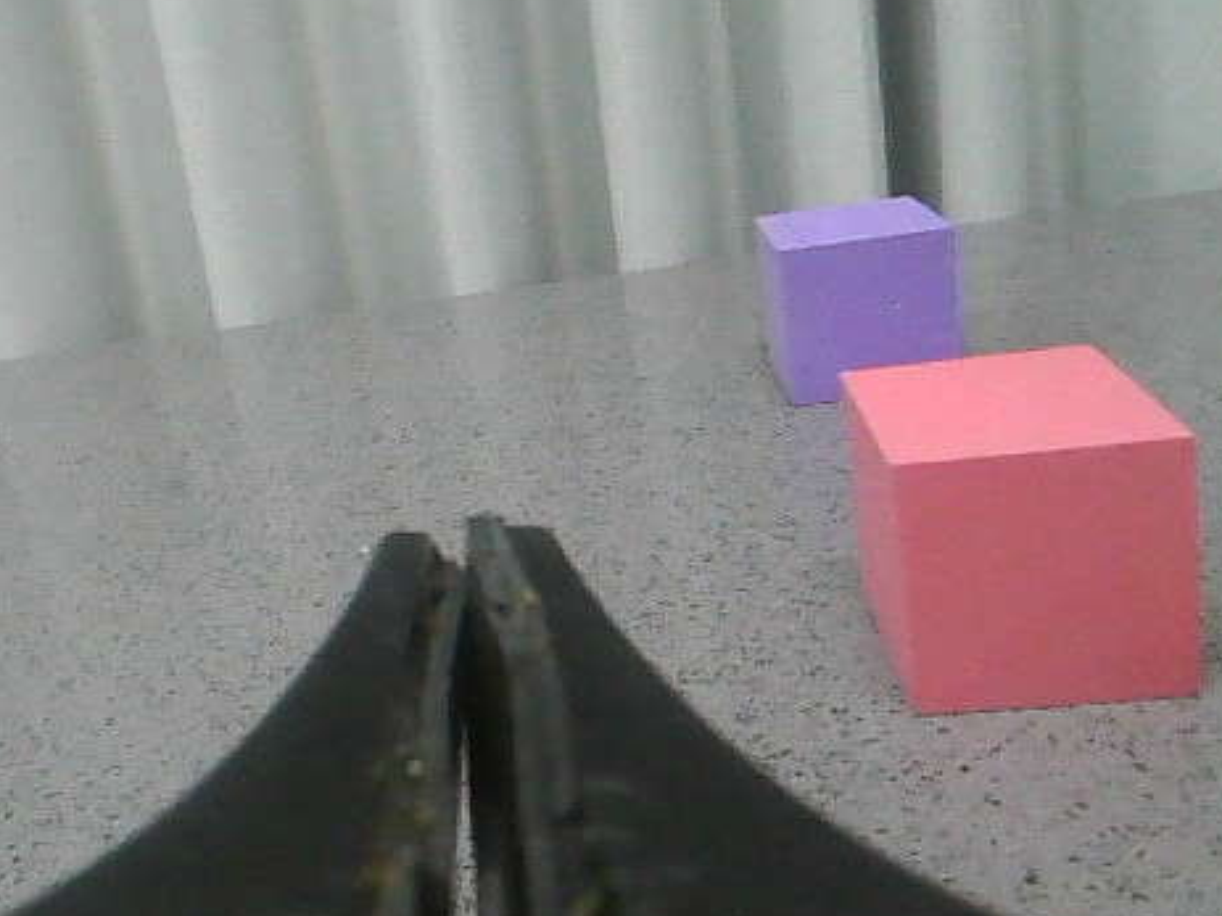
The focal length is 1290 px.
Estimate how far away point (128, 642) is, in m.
0.385
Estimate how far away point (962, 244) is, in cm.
65.3
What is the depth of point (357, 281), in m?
0.746
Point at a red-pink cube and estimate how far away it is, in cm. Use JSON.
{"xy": [1022, 479], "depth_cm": 27.1}
